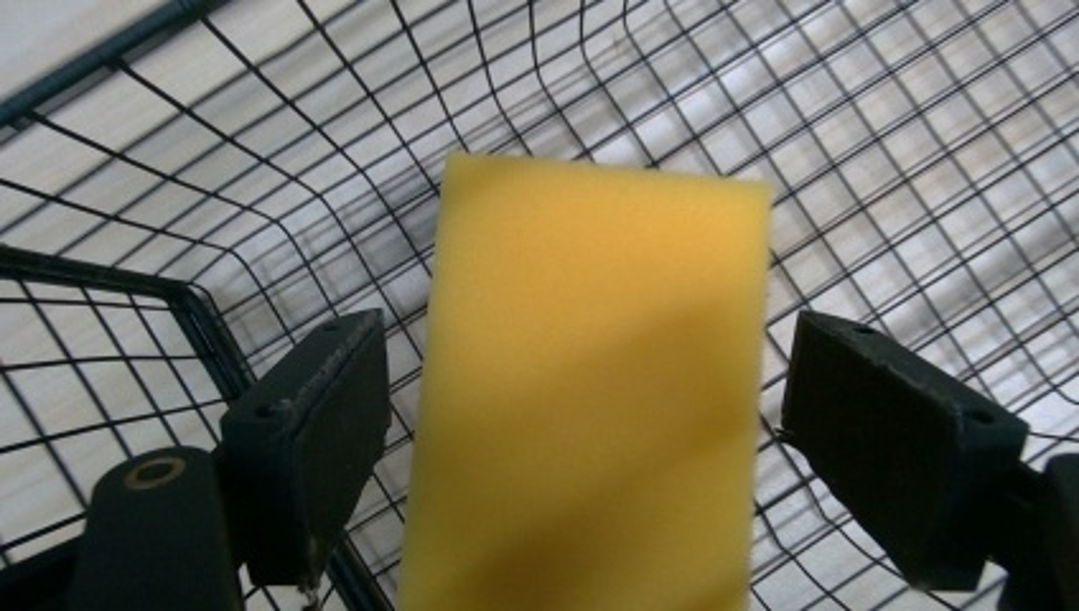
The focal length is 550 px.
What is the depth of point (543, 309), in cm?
10.9
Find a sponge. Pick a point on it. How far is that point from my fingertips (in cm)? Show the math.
Where the fingertips would meet: at (586, 342), depth ≈ 11.4 cm
Sponge: at (591, 408), depth ≈ 10.7 cm
Forward = object depth - fingertip depth = 10.7 - 11.4 = -0.7 cm
Right of the fingertips ≈ 0.0 cm
Down from the fingertips ≈ 1.2 cm
Distance = √(forward² + right² + down²) = √((-0.7)² + 0.0² + 1.2²) = 1.4 cm
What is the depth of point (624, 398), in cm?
10.7
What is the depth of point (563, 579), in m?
0.104
